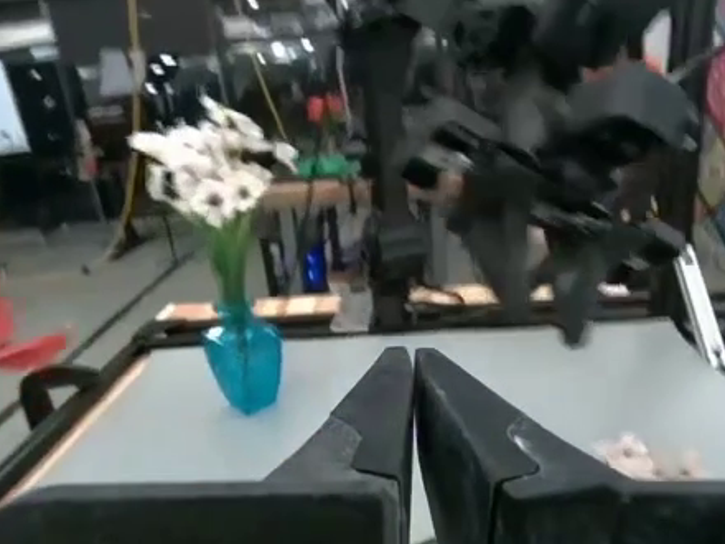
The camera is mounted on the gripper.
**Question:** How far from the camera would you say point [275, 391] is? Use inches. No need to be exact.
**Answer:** 24

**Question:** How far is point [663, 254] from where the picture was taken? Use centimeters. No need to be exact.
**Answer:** 32

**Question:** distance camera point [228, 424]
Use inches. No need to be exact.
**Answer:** 22

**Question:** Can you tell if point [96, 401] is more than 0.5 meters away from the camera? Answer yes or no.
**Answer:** Yes

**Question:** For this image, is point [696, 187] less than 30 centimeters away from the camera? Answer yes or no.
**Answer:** No

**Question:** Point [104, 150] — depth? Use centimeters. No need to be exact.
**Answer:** 413

